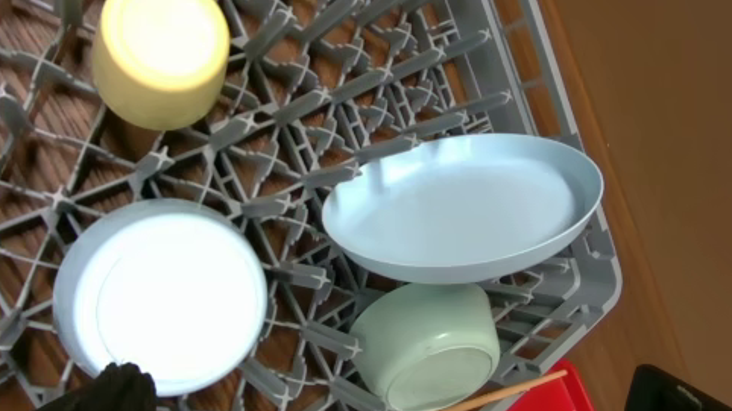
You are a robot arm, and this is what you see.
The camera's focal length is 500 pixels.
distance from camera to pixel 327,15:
15 in
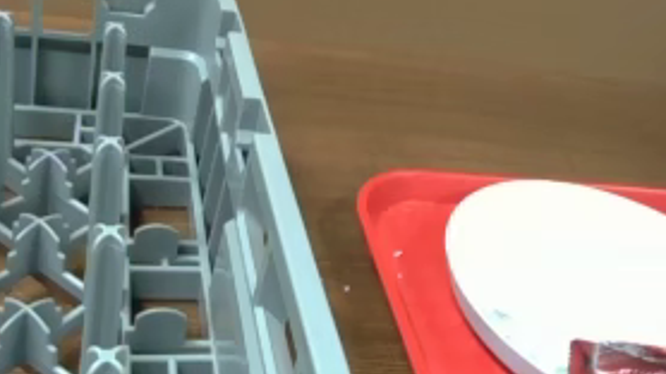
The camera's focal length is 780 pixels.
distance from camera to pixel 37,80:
17 in
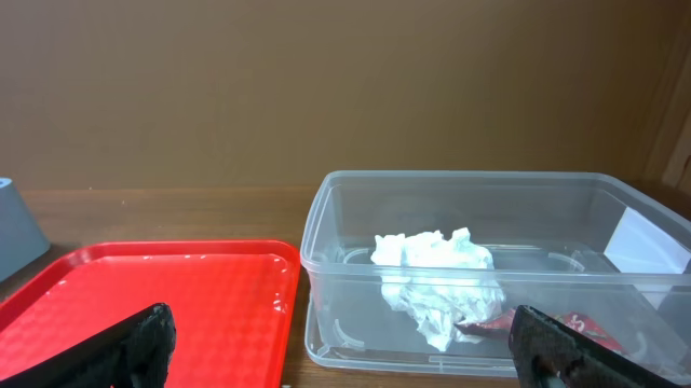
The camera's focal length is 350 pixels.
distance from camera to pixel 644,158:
23 in
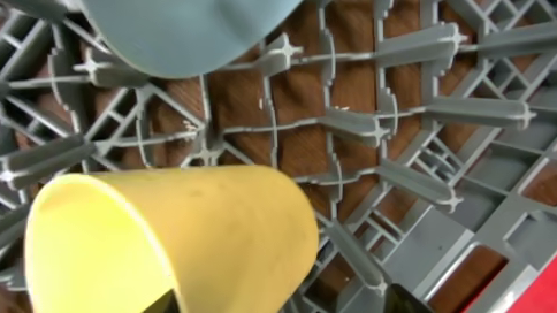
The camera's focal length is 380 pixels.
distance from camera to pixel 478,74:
10 in
